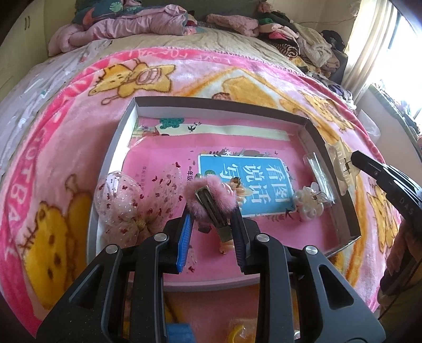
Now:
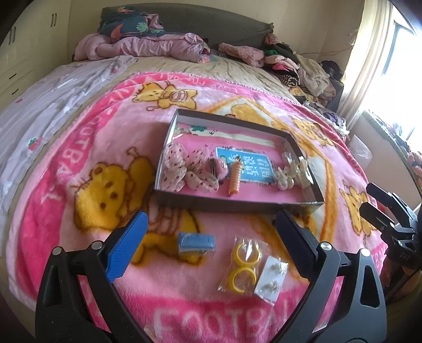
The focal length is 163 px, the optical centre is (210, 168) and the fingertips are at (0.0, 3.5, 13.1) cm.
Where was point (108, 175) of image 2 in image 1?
[50, 223]
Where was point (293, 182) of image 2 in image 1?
[323, 206]
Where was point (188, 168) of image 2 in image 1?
[144, 218]
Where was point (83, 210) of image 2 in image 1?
[31, 281]
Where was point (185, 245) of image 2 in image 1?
out of view
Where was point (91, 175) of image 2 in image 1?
[37, 221]
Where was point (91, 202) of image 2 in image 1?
[38, 268]
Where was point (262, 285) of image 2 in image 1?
out of view
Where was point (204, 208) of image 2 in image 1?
[182, 290]
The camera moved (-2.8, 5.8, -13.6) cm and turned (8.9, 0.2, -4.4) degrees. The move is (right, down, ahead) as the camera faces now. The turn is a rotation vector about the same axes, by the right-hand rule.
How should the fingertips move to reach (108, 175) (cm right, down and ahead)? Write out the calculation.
Match in image 1: (50, 223)
Lens distortion: too large to triangulate
Estimated depth: about 23.6 cm
Right of the camera: about -17.2 cm
Down from the camera: about 1.2 cm
From the fingertips = (right, down, depth) - fingertips = (-17.2, 1.2, 23.6) - (0.0, 3.5, 13.1) = (-17.2, -2.3, 10.5) cm
Would the fingertips close on that exact spot? no
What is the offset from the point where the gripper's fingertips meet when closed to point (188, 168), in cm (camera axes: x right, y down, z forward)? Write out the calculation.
Match in image 1: (144, 218)
Lens distortion: small
Corrected for the turn = (144, 218) rotated by (-8.9, -0.2, 4.4) degrees = (134, 242)
Shift in y = 242 - 168 = 74 px
Pixels from centre = 242 - 168 = 74 px
Depth = (focal length * move down - pixels from centre * move ahead) / shift = (163 * 5.8 - 74 * (-13.6)) / 74 = (945.4 - (-1006.4)) / 74 = 1951.8 / 74 = 26.4 cm
Right of the camera = (x - centre x) * depth / focal length = (188 - 210) * 26.4 / 163 = -3.6 cm
Down from the camera = (y - centre y) * depth / focal length = (168 - 168) * 26.4 / 163 = 0.0 cm
From the fingertips = (right, down, depth) - fingertips = (-3.6, 0.0, 26.4) - (0.0, 3.5, 13.1) = (-3.6, -3.5, 13.3) cm
Would the fingertips close on that exact spot? no
